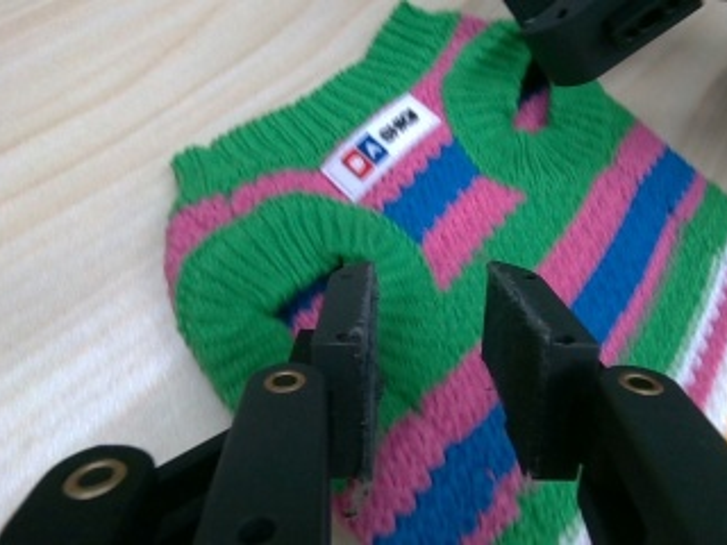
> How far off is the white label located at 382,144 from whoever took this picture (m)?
That's 0.148 m.
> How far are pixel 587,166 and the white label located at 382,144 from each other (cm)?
They're about 6.8 cm apart.
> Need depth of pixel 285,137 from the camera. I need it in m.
Around 0.142 m.
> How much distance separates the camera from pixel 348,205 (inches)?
I'd say 5.4 in.
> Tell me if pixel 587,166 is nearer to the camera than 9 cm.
no
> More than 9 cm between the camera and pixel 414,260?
yes
